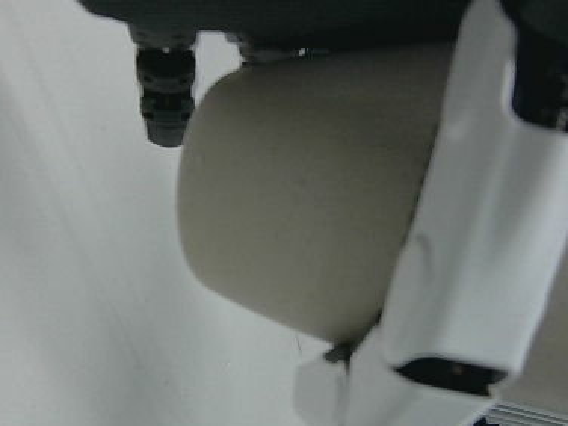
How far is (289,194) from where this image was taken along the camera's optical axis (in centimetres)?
10.8

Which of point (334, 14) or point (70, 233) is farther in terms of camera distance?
point (70, 233)

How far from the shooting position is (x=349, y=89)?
106 millimetres

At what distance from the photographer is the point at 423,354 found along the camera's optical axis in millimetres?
86

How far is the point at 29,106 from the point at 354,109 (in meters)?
0.27

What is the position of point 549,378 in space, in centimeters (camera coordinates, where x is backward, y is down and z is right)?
(-9.9, 2.4, 3.8)

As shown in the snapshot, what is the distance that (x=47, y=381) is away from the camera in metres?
0.38

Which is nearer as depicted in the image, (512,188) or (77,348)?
(512,188)

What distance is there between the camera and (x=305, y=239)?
0.11 metres

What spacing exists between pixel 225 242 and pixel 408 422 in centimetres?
4.1

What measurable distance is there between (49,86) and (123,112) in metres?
0.07

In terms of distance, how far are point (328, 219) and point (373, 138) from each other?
1.4 centimetres

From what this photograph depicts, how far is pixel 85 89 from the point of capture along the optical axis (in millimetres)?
379

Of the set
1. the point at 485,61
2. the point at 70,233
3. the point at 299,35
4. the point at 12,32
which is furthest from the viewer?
the point at 70,233

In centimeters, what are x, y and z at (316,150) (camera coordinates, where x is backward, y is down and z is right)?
(-10.6, -0.9, 0.5)

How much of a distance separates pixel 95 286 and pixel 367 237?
336 millimetres

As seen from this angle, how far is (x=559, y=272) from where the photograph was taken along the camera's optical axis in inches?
3.67

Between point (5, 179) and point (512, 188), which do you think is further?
point (5, 179)

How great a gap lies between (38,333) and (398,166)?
1.027 ft

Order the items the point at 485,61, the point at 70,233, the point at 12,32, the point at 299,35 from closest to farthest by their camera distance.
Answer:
the point at 485,61, the point at 299,35, the point at 12,32, the point at 70,233

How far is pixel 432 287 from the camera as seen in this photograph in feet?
0.27

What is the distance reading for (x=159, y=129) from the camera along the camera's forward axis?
0.20m

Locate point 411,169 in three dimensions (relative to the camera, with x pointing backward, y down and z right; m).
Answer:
(-0.100, -0.006, 0.018)
